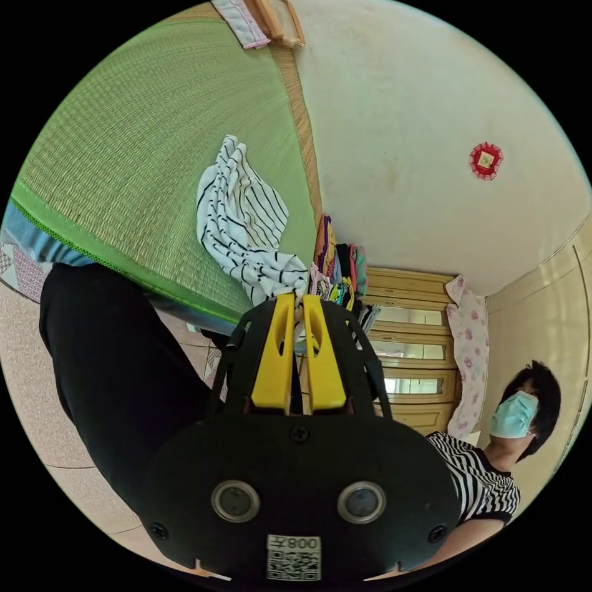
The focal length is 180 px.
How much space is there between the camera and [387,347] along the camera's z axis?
2.298 metres

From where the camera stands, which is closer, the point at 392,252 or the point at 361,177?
the point at 361,177

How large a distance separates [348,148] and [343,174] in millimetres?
276

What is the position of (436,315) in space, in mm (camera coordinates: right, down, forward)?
(2129, 286, 2130)

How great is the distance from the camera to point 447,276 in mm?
2253

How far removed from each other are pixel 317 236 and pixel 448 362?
2.458 metres

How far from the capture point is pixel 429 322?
7.054 feet

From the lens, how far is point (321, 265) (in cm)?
168.4

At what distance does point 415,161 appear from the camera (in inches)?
37.47

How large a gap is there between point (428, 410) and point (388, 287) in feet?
6.186

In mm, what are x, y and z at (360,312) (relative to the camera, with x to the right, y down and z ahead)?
(802, 204, 2076)

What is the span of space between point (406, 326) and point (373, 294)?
2.305ft

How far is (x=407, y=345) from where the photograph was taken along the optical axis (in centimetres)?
218.0

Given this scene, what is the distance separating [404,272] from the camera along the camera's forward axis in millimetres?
2495

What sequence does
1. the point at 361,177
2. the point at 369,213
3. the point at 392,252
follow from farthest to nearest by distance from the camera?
1. the point at 392,252
2. the point at 369,213
3. the point at 361,177

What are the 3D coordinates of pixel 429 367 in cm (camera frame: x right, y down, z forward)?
(183.3, 96.2, 186.6)

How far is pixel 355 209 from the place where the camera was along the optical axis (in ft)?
5.578

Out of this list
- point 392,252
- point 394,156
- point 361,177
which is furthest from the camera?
point 392,252

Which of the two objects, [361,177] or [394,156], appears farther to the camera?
[361,177]

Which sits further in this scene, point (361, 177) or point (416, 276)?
point (416, 276)

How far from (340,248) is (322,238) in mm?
601

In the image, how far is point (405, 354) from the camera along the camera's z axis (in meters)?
2.137

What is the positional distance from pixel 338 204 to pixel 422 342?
217.2 centimetres
